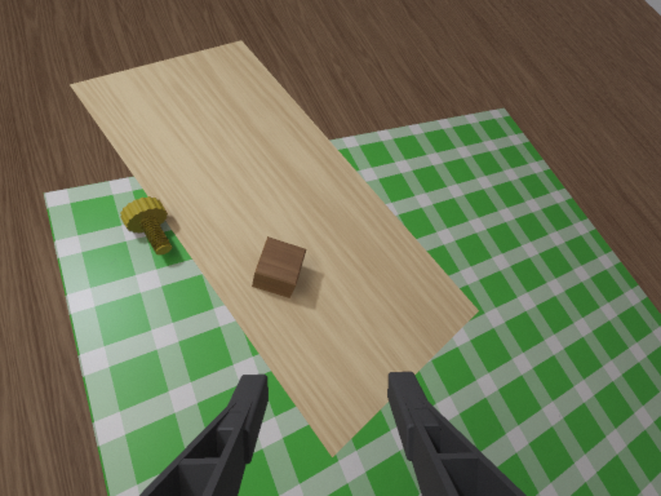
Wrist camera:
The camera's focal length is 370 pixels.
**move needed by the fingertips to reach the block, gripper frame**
left: 4.4 cm, then up: 0.7 cm, then forward: 20.8 cm

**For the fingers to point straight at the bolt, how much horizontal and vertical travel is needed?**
left: 16.6 cm, then up: 4.9 cm

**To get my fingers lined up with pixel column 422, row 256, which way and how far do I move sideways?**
right: 11.5 cm

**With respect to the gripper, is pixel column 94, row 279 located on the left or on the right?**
left

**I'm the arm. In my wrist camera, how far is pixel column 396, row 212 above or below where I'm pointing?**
up: 5.4 cm

